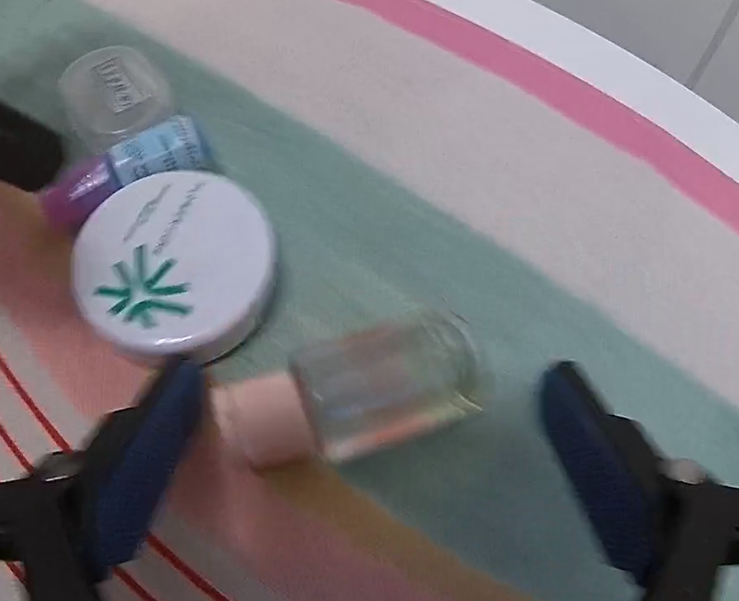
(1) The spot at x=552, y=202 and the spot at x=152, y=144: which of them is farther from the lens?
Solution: the spot at x=552, y=202
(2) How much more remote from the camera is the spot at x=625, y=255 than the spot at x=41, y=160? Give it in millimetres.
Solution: roughly 48 mm
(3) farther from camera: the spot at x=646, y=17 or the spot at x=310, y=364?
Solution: the spot at x=646, y=17
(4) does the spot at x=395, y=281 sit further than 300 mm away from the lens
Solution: no
